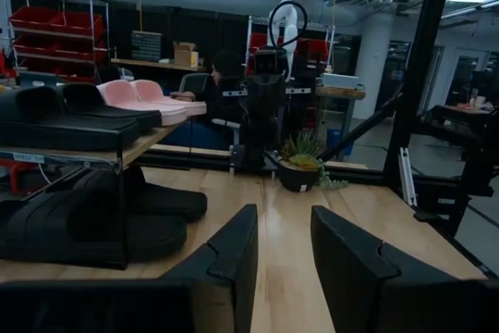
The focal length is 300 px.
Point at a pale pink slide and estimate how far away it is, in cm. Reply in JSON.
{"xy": [118, 92], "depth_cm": 55.4}
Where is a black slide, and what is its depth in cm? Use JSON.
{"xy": [81, 96], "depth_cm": 46.4}
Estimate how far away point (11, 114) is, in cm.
33.1
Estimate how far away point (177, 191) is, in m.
0.55
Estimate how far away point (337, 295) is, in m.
0.08
